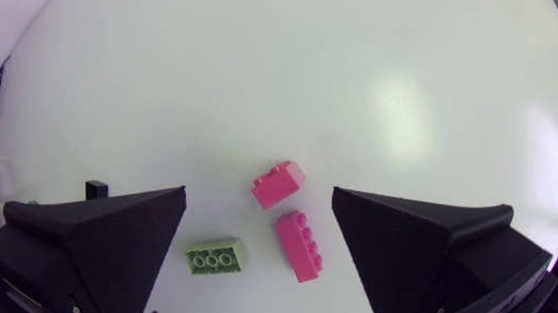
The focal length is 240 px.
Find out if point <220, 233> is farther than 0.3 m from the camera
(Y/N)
N.
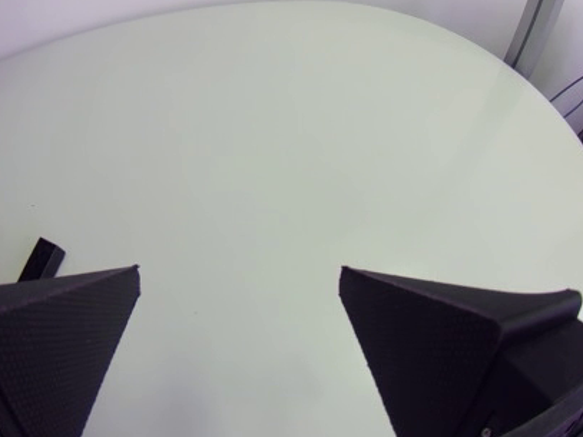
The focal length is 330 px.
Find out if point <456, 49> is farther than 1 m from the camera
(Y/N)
N.
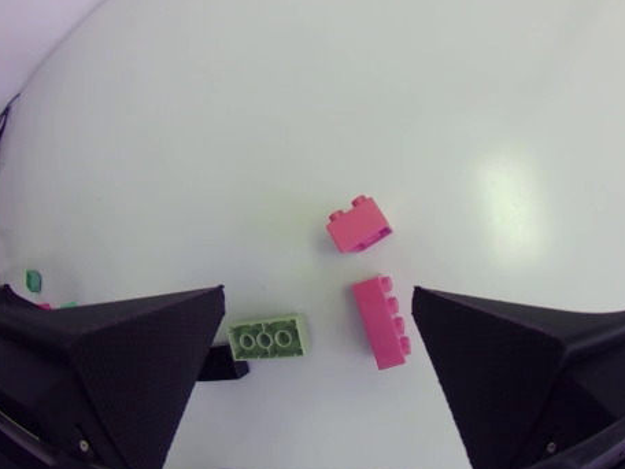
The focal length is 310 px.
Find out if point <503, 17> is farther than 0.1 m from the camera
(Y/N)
Y.
